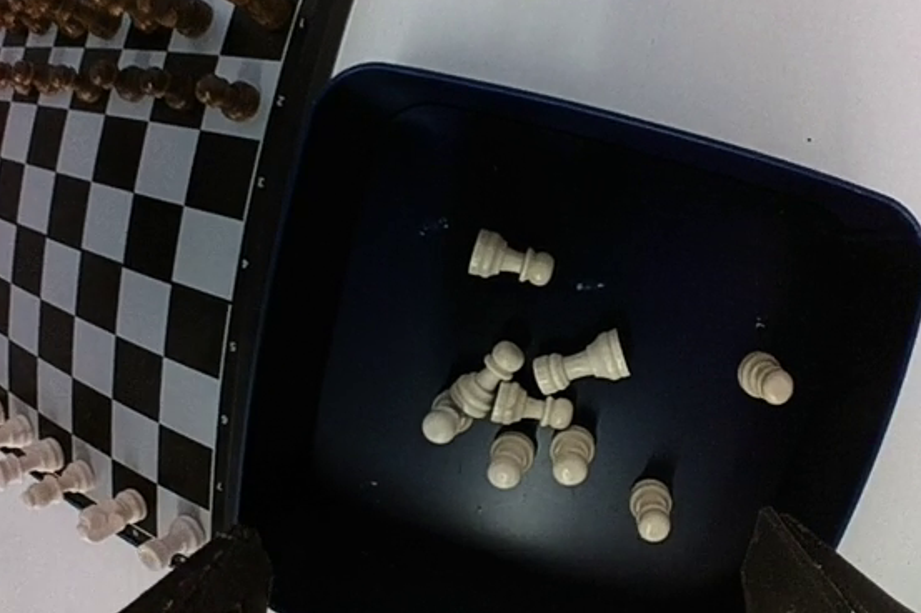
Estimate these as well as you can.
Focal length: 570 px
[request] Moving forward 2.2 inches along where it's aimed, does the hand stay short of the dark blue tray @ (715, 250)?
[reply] Yes.
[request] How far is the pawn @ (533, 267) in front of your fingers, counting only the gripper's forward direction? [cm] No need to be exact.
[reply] 11 centimeters more.
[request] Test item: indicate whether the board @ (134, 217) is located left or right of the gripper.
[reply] For the board @ (134, 217), it's left.
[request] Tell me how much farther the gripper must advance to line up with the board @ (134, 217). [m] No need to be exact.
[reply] It's 0.14 meters.
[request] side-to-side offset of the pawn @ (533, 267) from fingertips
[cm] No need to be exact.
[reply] 1 centimeter right or so.
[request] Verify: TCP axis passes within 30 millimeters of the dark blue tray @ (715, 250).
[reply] No.
